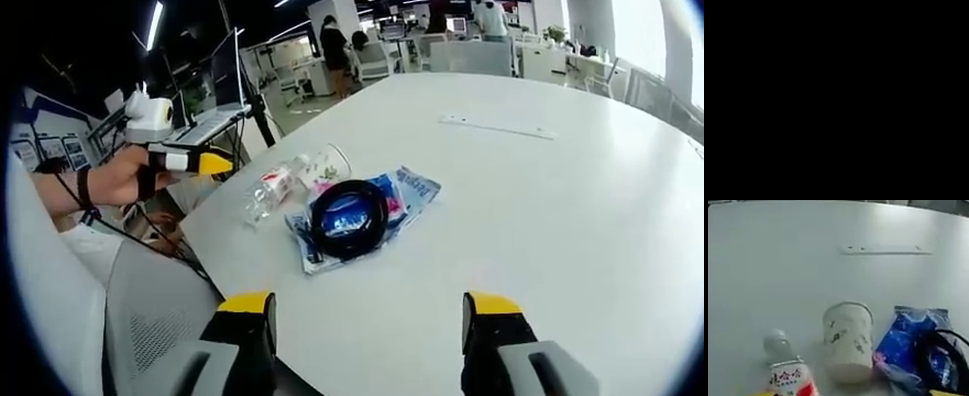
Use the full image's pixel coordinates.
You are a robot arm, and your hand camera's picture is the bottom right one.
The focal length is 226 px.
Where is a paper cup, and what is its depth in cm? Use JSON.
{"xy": [848, 341], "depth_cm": 24.2}
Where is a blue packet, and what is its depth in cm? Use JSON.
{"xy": [915, 358], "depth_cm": 25.3}
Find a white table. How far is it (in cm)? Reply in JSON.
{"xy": [825, 277], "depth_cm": 45.2}
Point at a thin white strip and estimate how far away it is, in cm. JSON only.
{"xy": [884, 251], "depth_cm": 60.8}
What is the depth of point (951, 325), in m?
0.387
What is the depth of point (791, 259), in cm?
49.4
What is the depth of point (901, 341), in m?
0.310
